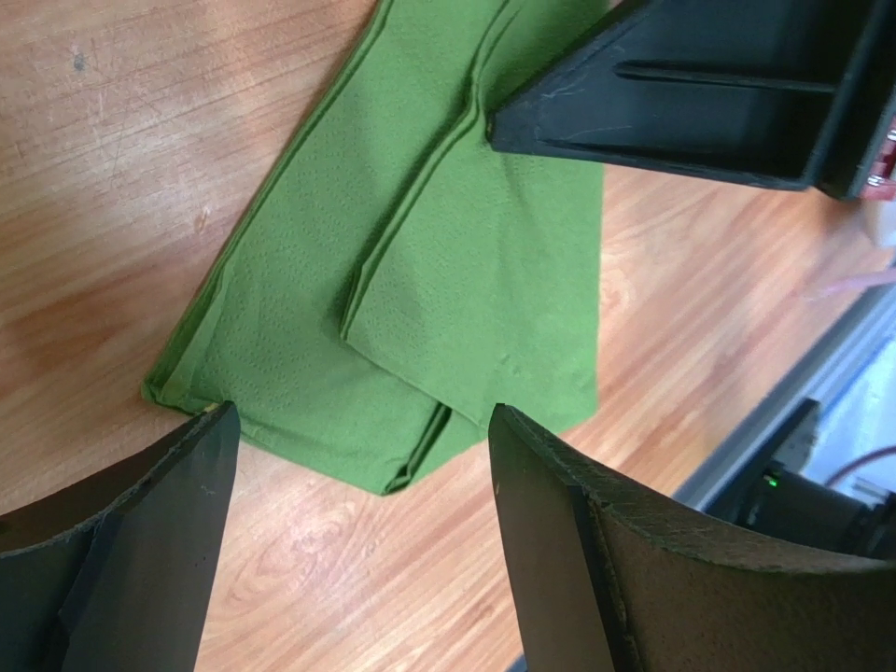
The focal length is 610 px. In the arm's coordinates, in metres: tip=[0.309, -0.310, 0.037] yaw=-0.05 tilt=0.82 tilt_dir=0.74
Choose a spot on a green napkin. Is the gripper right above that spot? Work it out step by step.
Green napkin: at (392, 311)
Where the gripper would land: (305, 384)
Gap right in the image ≈ 0.030 m
Gap up in the image ≈ 0.017 m
Image right, in the arm's axes = (cos(yaw), sin(yaw)) = (cos(-0.05), sin(-0.05)) = (0.999, -0.050)
Image up, in the arm's axes = (-sin(yaw), cos(yaw)) = (0.050, 0.999)
Move = gap right × image right + gap up × image up = 0.030 × (0.999, -0.050) + 0.017 × (0.050, 0.999) = (0.031, 0.015) m
New position = tip + move = (0.309, -0.310) + (0.031, 0.015) = (0.340, -0.295) m
Length of the move = √(0.031² + 0.015²) = 0.034 m
Lined up (within 0.02 m)? 0.034 ≥ 0.02, so no
